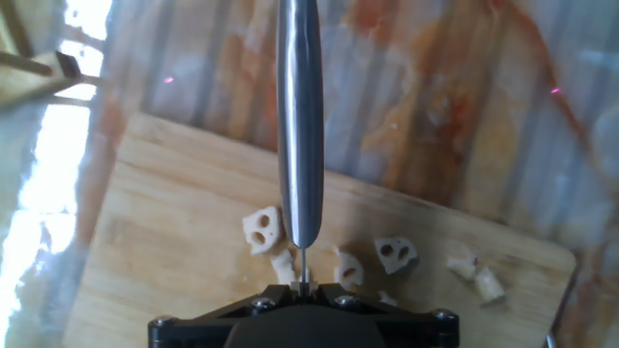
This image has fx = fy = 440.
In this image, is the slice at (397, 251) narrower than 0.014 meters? no
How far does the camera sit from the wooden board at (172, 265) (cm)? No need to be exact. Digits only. 32
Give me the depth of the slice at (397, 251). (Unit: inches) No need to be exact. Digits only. 12
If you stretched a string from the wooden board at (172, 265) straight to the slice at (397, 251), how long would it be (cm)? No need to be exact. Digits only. 16
